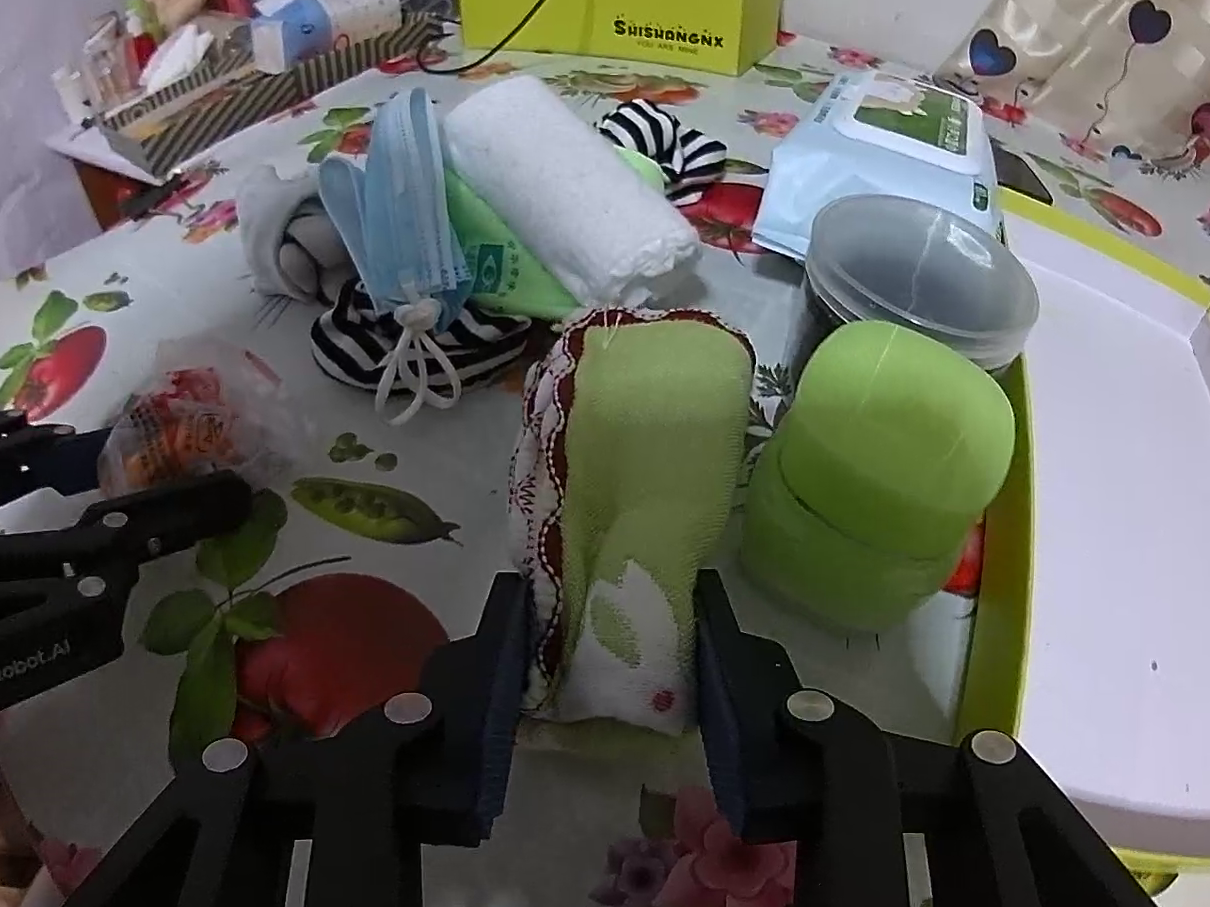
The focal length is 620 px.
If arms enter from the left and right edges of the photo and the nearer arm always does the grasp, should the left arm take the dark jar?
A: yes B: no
B
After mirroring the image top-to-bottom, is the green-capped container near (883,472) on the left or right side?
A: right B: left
A
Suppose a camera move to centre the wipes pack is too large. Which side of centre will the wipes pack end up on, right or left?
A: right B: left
B
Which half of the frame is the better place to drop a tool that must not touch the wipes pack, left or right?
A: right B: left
B
